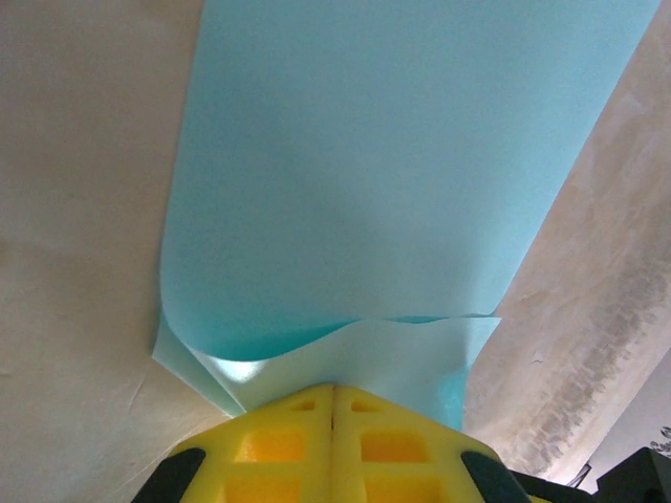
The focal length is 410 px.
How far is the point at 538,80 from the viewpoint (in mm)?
85

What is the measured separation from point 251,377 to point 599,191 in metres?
0.124

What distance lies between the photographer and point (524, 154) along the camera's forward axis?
0.312 feet

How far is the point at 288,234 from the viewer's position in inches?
2.58

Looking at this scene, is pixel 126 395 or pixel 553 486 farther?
pixel 553 486

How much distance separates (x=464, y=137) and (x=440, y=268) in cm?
3.1

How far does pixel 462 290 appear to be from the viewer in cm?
10.7

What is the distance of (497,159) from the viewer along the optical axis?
9.0 centimetres

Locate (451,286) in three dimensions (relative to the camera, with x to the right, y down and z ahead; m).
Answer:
(0.031, 0.008, 0.103)

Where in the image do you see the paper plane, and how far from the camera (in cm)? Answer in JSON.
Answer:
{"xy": [398, 158], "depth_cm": 7.2}

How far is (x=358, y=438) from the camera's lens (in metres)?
0.068

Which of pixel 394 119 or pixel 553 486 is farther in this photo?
pixel 553 486

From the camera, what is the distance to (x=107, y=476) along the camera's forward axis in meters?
0.067

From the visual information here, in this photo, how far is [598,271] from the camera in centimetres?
17.2

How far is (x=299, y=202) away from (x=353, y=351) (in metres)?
0.040

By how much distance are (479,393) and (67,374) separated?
0.461 ft

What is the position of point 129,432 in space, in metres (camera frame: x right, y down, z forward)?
(-0.032, 0.028, 0.065)

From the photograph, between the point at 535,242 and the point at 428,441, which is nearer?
the point at 428,441
